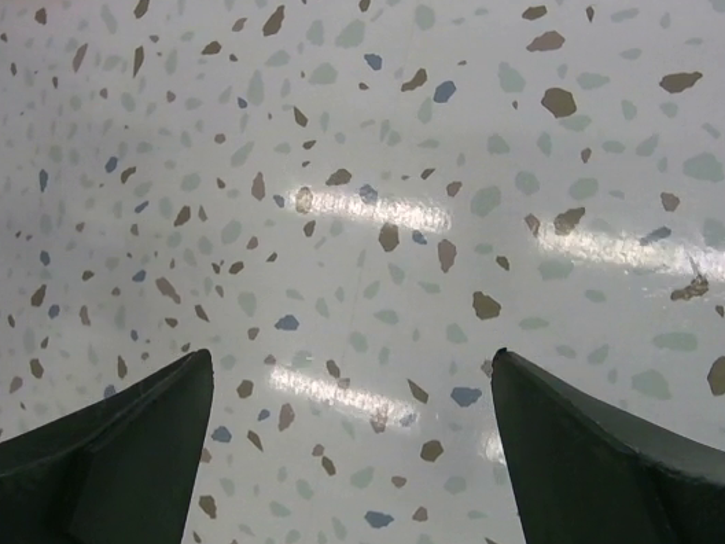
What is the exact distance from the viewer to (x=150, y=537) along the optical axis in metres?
0.100

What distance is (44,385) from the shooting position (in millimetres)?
484

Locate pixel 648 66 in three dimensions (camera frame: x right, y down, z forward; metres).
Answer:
(0.159, -0.114, 0.305)

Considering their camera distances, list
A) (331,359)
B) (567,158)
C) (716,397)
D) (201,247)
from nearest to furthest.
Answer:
1. (716,397)
2. (567,158)
3. (331,359)
4. (201,247)

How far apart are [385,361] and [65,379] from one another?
0.308m

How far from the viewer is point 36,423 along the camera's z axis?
48.6 cm

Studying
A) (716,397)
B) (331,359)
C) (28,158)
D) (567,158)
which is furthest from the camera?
(28,158)

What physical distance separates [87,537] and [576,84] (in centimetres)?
32.9

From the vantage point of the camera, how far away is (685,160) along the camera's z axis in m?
0.294

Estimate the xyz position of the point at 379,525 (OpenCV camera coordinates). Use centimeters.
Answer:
(1.1, 16.7, 34.8)

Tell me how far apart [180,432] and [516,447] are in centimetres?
7.8

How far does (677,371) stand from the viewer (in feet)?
0.944

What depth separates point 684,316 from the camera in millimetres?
289

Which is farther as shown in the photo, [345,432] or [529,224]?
[345,432]

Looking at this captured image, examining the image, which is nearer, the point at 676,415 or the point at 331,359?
the point at 676,415

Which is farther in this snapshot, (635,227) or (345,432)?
(345,432)

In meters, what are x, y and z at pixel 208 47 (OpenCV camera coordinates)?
(-0.122, -0.177, 0.432)

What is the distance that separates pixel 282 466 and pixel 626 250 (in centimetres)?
26.6

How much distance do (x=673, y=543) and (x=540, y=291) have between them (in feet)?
0.870

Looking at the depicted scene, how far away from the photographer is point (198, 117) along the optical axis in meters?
0.431

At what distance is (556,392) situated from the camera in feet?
0.358

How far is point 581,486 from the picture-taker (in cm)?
9.0

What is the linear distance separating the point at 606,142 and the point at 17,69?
537mm
